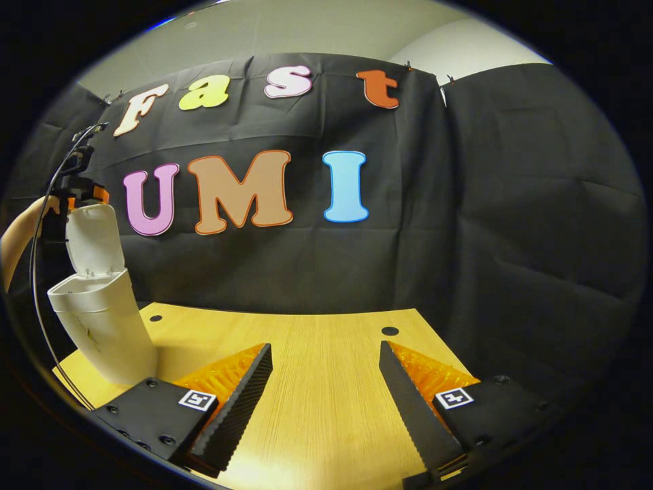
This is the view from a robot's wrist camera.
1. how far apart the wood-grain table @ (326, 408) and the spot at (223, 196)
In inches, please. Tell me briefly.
It's about 30 inches.
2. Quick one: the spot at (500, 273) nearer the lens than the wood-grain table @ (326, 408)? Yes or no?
No
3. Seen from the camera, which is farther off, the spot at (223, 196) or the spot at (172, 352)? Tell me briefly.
The spot at (223, 196) is deeper.
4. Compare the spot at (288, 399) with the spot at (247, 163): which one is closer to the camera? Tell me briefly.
I'd say the spot at (288, 399).
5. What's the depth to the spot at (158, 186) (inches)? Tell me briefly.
That's 27 inches.
